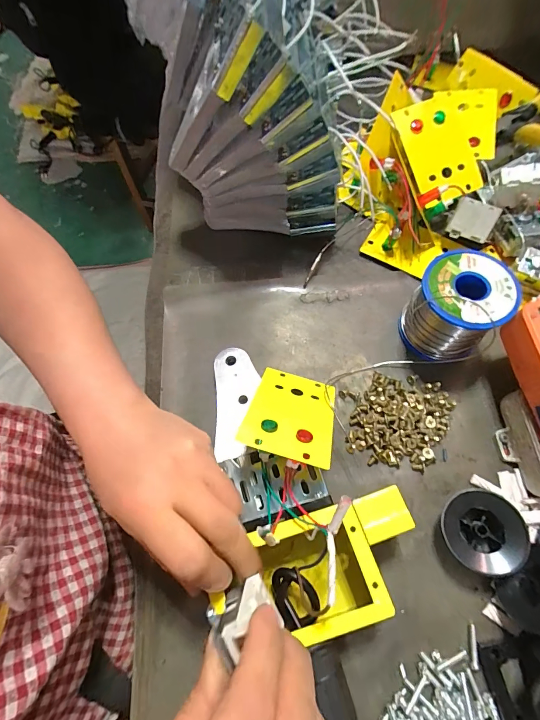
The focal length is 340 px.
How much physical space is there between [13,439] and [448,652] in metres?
0.29

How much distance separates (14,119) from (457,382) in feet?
7.74

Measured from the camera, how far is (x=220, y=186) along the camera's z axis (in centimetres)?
30.6

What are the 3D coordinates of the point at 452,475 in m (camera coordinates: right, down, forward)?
(0.136, 0.086, 0.253)

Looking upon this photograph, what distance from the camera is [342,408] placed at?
0.28 m

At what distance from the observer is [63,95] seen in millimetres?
1417

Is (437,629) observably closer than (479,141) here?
Yes

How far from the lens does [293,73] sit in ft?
0.71

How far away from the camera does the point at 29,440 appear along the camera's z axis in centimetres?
19.5

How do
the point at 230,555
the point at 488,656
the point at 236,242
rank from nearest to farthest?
the point at 230,555, the point at 488,656, the point at 236,242

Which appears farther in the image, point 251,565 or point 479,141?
point 479,141

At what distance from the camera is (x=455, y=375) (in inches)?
10.96

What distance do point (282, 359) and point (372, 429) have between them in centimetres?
9.3

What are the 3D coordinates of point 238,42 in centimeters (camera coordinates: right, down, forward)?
(-1.8, -18.8, 20.1)

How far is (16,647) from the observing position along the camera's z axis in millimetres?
168

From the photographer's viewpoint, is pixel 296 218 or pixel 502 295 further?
pixel 296 218

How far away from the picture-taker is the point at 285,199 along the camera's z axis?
0.991ft

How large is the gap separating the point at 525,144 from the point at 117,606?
1.722 ft

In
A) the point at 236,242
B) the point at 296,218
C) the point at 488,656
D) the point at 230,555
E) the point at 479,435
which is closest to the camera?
the point at 230,555

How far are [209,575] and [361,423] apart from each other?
0.502 feet

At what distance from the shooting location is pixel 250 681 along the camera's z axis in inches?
5.05

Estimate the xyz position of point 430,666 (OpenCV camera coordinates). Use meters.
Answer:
(0.098, 0.188, 0.209)

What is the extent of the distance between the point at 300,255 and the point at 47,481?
271 mm
